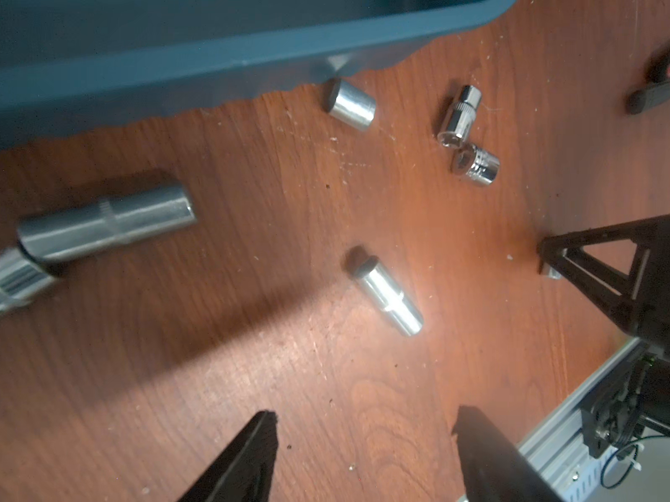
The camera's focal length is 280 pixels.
### If a cloth is pulled across the picture starting from the left edge, which gets covered first: the stubby socket located at (353, 101) or the squat chrome socket located at (477, 165)?
the stubby socket

### Would cropping away the left half of this picture keep the squat chrome socket located at (477, 165) in view?
yes

### If the robot grabbed at the view's centre and missed the knurled chrome socket located at (457, 116), which way should the next attempt move, left or right?
right

